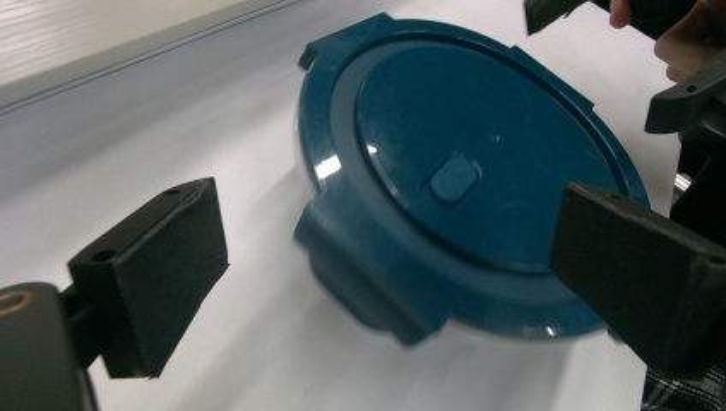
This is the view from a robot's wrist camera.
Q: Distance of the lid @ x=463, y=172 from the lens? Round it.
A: 5 inches or so.
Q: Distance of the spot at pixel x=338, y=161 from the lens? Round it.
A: 5 inches or so.
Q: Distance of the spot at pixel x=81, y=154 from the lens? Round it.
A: 6 inches or so.
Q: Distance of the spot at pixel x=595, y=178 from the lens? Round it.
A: 6 inches or so.
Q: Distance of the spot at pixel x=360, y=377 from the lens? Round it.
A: 6 inches or so.
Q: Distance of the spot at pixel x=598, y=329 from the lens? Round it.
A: 4 inches or so.
